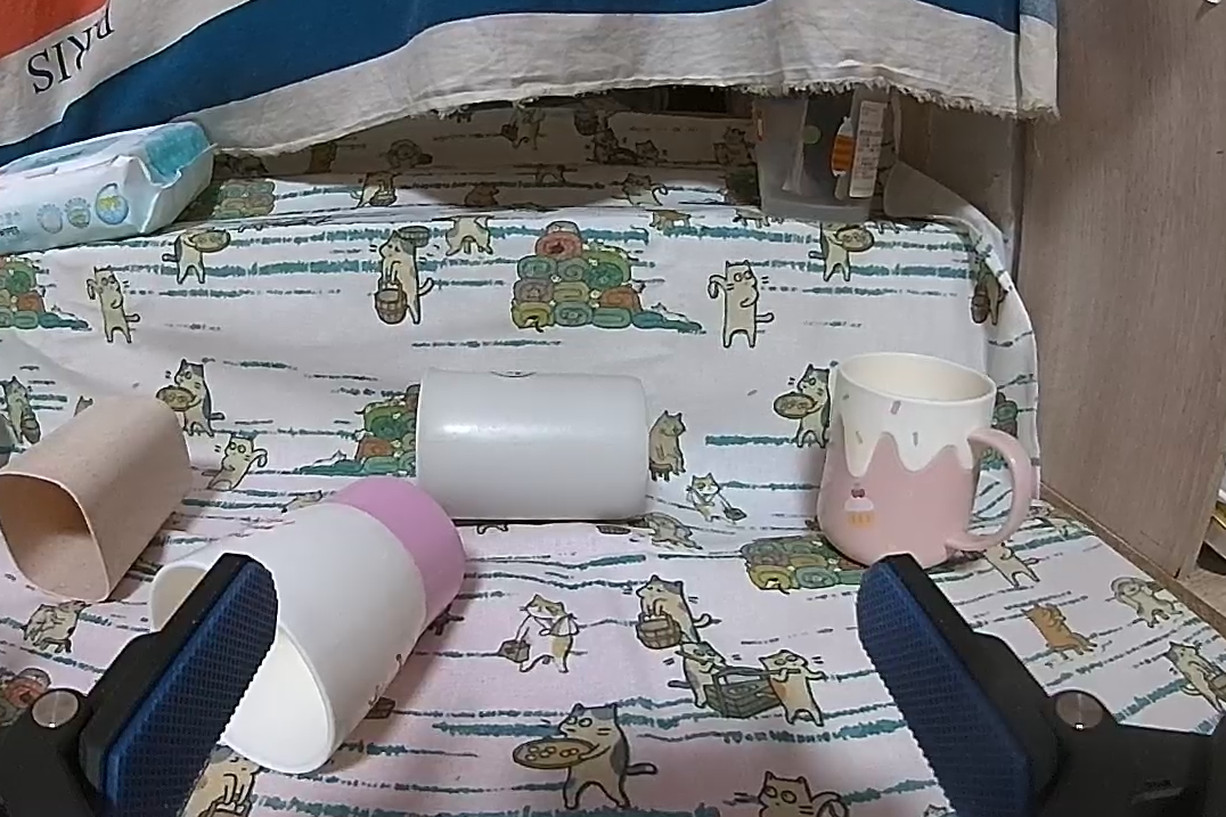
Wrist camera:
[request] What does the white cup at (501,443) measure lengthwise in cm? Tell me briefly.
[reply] Approximately 11.0 cm.
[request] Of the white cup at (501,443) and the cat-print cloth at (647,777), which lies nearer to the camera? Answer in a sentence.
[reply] The cat-print cloth is nearer the lens.
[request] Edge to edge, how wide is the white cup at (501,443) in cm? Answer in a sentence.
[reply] My estimate is 7.2 cm.
